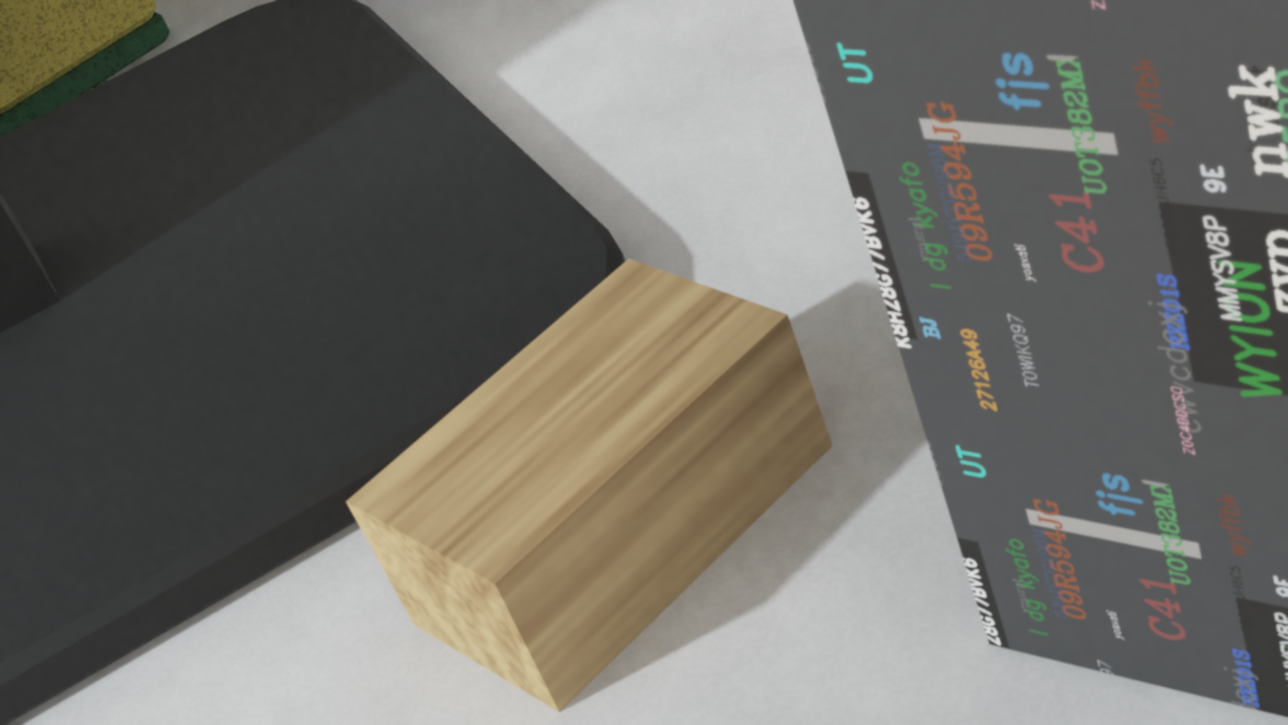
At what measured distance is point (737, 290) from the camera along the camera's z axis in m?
0.32

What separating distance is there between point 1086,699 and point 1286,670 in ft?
0.08

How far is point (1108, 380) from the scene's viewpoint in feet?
0.68

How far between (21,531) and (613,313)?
0.10 meters

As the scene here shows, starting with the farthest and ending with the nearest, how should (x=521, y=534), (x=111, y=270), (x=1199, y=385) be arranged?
(x=111, y=270) → (x=521, y=534) → (x=1199, y=385)

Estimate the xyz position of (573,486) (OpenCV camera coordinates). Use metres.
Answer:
(-0.009, 0.016, 0.260)

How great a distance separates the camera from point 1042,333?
208 mm

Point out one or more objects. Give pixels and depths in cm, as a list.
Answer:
- block (594, 477): 26.0 cm

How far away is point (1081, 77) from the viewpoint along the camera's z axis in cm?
18.3

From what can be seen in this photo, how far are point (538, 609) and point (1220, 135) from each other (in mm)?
112

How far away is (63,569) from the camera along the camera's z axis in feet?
1.00

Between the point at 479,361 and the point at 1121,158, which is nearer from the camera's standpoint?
the point at 1121,158

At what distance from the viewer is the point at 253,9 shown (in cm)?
43.9

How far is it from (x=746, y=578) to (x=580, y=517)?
0.03m

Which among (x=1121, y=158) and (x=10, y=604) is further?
(x=10, y=604)

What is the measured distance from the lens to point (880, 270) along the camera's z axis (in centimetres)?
21.5

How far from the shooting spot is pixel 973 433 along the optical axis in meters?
0.22

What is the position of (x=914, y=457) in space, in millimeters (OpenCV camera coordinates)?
(37, 13, 281)
